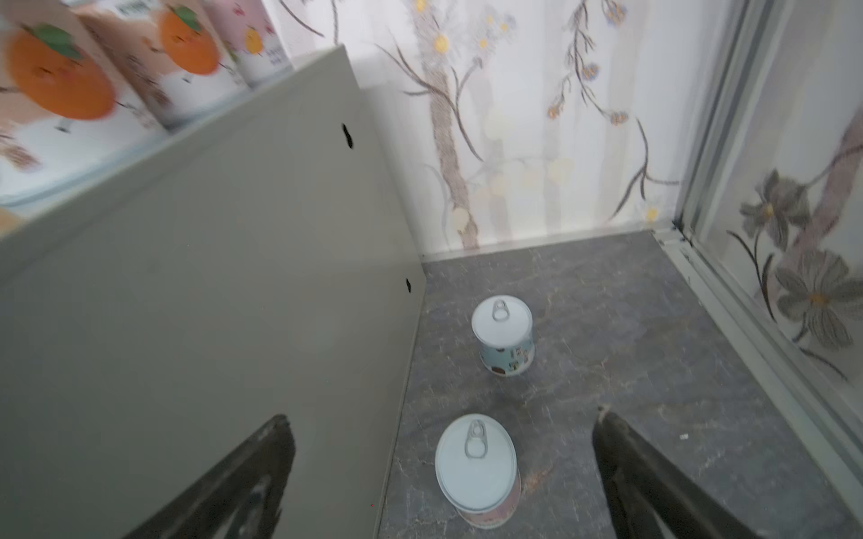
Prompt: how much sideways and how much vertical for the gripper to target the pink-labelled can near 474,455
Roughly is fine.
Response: 3 centimetres right; 19 centimetres down

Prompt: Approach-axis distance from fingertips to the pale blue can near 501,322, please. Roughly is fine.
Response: 25 centimetres

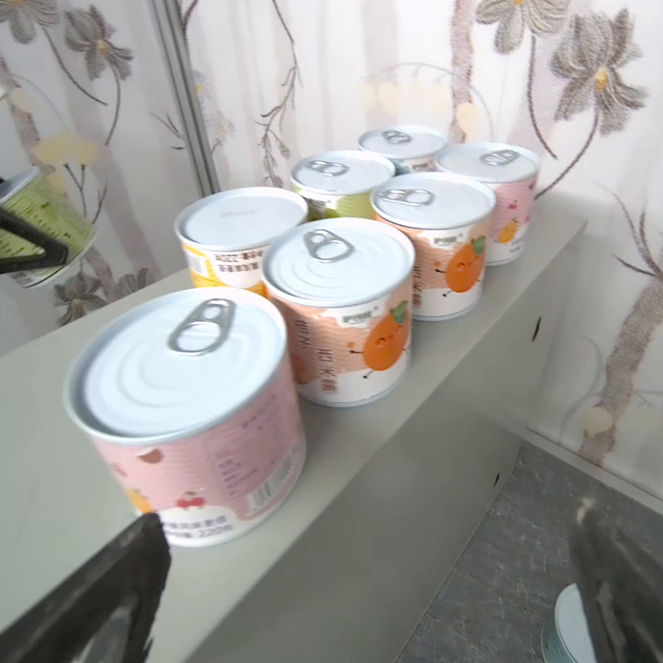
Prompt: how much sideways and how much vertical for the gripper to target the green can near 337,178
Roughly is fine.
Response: 2 centimetres left; 3 centimetres up

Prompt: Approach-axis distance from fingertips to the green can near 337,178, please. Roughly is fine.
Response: 23 centimetres

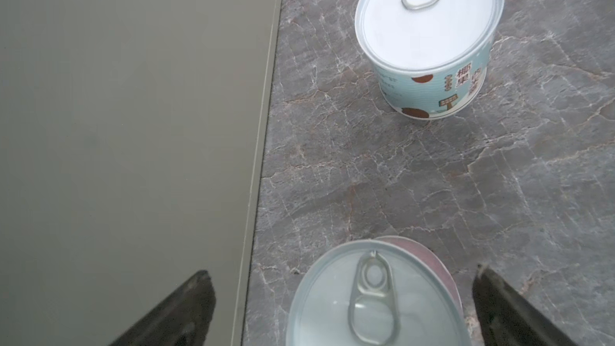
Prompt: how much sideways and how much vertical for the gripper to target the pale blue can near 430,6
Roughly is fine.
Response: 5 centimetres right; 8 centimetres up

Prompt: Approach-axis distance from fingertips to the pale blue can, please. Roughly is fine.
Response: 9 centimetres

